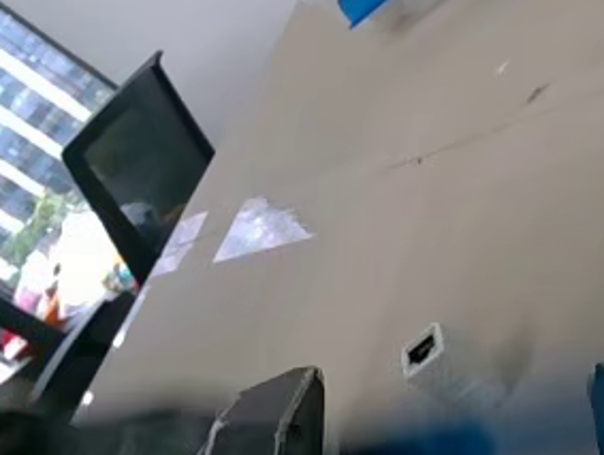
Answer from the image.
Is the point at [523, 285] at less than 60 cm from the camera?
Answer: Yes.
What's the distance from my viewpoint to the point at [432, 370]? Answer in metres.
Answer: 0.273 m.
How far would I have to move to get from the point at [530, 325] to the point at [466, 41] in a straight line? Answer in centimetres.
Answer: 23.3 cm.
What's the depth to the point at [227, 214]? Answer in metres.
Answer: 0.680 m.
